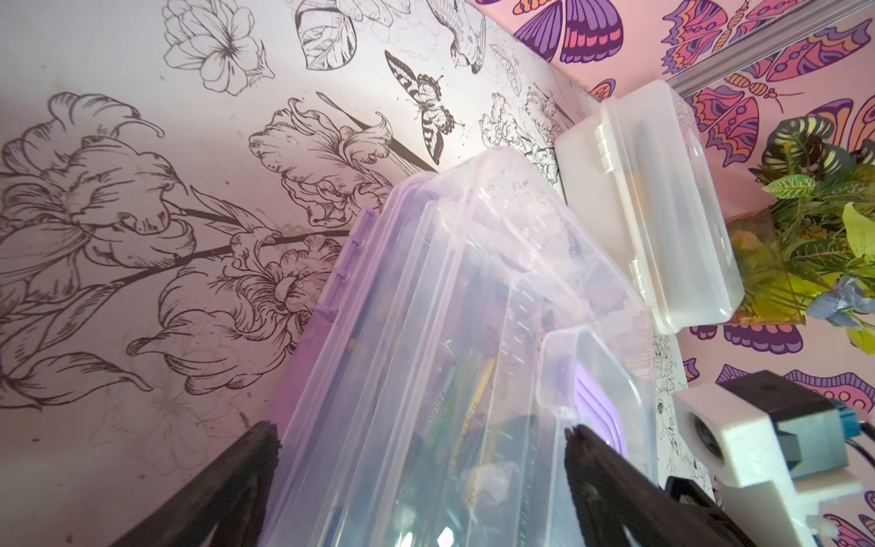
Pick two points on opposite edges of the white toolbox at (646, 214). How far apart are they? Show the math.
True size ≈ 25.6 cm
Edge pixels: (613, 99), (680, 329)
Size in the image = √((680 − 613)² + (329 − 99)²) = 240 px
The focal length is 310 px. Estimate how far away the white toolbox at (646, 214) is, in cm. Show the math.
Depth = focal length × true size ÷ size in the image = 310 × 25.6 ÷ 240 = 33.1 cm
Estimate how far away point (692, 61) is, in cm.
55.7
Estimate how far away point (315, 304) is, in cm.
18.5
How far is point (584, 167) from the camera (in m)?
0.387
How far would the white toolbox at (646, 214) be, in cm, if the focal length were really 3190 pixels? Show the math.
Depth = focal length × true size ÷ size in the image = 3190 × 25.6 ÷ 240 = 340.3 cm
